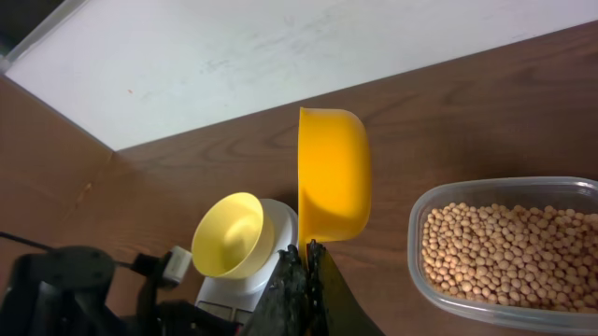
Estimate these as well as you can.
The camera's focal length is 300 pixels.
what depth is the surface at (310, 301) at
6.6 cm

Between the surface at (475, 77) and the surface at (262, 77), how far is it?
38.0 cm

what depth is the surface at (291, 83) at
61.5 cm

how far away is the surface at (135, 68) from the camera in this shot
69.0 cm

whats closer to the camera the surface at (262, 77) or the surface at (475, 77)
the surface at (475, 77)

